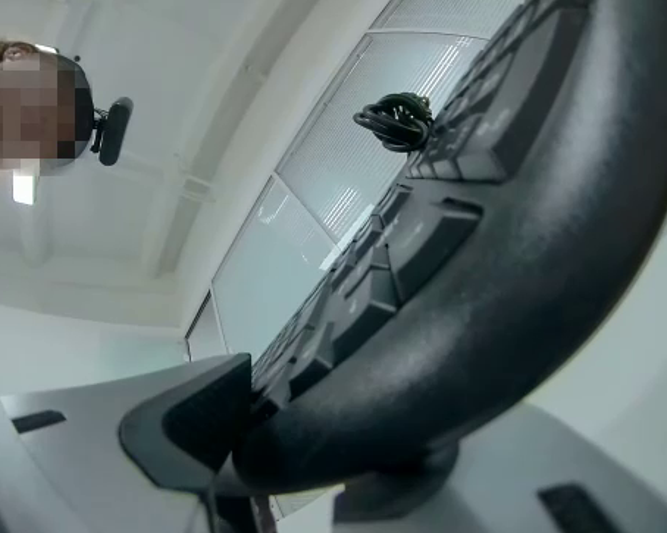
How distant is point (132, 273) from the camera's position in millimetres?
1932

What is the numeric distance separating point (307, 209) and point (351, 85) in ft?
2.330

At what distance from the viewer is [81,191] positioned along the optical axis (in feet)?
3.671

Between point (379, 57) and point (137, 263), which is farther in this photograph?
point (137, 263)

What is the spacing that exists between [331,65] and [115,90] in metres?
1.588

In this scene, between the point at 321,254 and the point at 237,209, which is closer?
the point at 321,254

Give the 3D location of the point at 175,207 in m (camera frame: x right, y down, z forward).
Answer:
(-1.546, -0.577, 1.796)

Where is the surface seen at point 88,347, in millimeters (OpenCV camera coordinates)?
(-2114, 799, 1205)

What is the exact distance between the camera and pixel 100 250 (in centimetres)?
158.5

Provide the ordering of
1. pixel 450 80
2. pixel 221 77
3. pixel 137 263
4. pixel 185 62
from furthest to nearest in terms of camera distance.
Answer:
pixel 137 263 > pixel 221 77 > pixel 185 62 > pixel 450 80

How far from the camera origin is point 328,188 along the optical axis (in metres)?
0.996

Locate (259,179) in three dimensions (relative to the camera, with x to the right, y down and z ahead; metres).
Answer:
(-0.485, -0.586, 1.366)

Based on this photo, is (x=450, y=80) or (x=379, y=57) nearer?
(x=450, y=80)

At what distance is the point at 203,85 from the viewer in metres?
1.219

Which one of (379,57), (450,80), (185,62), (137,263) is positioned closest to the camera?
(450,80)

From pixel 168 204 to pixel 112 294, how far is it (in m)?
1.180

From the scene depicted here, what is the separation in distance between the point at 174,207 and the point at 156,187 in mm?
282

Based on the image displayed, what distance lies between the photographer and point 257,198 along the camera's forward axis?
1.358 metres

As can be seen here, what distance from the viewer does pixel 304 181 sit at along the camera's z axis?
3.651 feet

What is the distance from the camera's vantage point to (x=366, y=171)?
0.872 metres

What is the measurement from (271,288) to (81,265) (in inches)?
93.66

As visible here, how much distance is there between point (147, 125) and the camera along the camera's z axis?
1.167 meters

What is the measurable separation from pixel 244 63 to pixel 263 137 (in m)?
0.715
